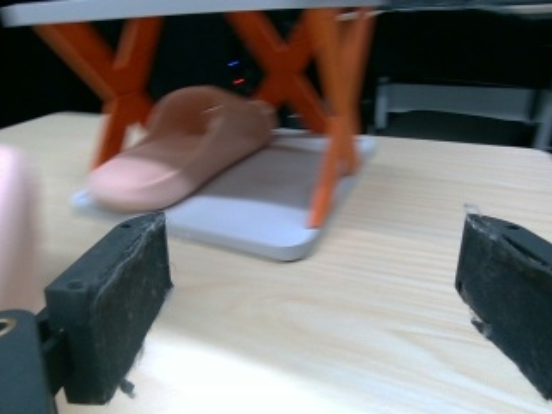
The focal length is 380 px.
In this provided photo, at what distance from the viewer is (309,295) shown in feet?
0.785

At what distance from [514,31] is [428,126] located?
37.6cm

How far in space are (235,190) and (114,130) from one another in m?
0.145

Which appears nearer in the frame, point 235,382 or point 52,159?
point 235,382

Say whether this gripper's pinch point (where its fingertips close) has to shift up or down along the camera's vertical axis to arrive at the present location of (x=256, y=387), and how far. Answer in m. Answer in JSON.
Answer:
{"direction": "down", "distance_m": 0.082}

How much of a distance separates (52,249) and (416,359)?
0.910 ft

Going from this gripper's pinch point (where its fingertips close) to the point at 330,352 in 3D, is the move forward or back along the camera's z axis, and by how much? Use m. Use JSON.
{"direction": "forward", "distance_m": 0.088}

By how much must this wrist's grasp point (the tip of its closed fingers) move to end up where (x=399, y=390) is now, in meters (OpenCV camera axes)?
(0.050, 0.082, 0.067)

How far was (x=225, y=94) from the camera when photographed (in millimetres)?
385

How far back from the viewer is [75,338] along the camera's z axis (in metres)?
0.064

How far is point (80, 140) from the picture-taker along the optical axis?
0.550 metres

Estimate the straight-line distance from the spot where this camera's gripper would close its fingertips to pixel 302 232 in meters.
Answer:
0.169

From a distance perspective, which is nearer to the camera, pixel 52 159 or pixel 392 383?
pixel 392 383

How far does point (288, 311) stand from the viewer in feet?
0.752

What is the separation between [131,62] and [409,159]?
320 millimetres

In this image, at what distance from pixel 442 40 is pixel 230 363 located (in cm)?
94.4

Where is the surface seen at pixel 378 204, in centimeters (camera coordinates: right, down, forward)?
(9.4, -0.2, 34.1)

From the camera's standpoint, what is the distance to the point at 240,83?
190.4cm

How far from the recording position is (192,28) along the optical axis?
1.685 m

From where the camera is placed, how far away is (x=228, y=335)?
214 millimetres

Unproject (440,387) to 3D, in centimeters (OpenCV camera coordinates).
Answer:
(8.0, 8.7, 18.0)

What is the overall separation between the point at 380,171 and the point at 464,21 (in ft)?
2.130

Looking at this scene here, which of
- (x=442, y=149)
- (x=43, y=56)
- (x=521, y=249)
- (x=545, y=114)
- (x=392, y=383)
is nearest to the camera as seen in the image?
(x=521, y=249)

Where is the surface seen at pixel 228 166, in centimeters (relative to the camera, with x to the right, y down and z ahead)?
(-5.0, -4.3, 40.0)

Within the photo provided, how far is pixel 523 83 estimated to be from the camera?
879mm

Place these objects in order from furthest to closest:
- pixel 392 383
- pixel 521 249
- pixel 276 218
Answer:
1. pixel 276 218
2. pixel 392 383
3. pixel 521 249

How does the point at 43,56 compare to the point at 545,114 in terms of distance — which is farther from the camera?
the point at 545,114
